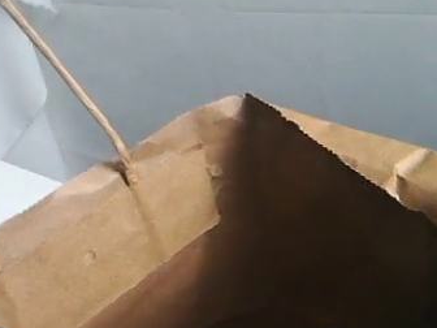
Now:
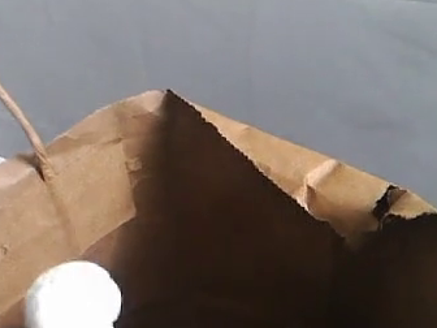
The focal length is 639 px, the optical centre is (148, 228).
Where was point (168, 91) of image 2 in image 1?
[247, 95]
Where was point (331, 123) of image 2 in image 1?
[418, 139]
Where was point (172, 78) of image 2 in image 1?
hidden
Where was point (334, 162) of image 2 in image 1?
[426, 150]
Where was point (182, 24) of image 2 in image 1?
[258, 52]
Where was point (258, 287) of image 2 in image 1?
[350, 291]
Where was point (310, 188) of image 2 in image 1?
[400, 177]
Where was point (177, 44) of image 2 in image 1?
[253, 73]
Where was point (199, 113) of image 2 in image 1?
[279, 113]
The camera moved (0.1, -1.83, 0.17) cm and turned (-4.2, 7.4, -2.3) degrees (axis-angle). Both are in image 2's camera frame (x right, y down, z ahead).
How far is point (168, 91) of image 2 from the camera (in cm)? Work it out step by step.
Same point in image 1: (247, 95)
Lens distortion: small
Corrected for the turn = (247, 95) rotated by (4.2, -7.4, 2.3) degrees = (171, 50)
Parallax in y = 50 − 91 = -41 px
Pixels from centre = 50 − 228 = -178 px
Depth = (focal length × move down − pixels from centre × move ahead) / parallax = (639 × (-1.83) − (-178) × 0.17) / (-41) = (-1169.37 − (-30.26)) / (-41) = -1139.11 / (-41) = 27.8 cm
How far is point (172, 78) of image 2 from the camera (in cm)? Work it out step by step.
Same point in image 1: hidden, so can't triangulate
Depth by eye ≈ 73.0 cm
